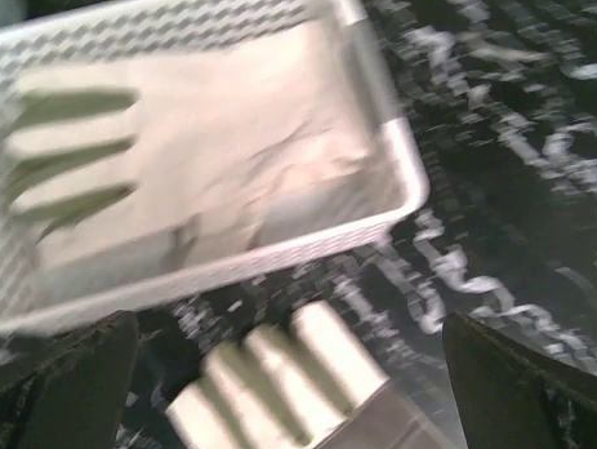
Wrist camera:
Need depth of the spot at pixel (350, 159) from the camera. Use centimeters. ~36.1 cm.
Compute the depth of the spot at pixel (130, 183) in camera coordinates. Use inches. ~14.3 in.
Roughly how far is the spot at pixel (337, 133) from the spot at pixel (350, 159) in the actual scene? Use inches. ~0.8 in.
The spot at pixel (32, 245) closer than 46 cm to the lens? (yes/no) Yes.
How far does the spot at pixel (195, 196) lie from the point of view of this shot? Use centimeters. ~35.3 cm.
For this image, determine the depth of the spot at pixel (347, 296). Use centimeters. ~38.4 cm.
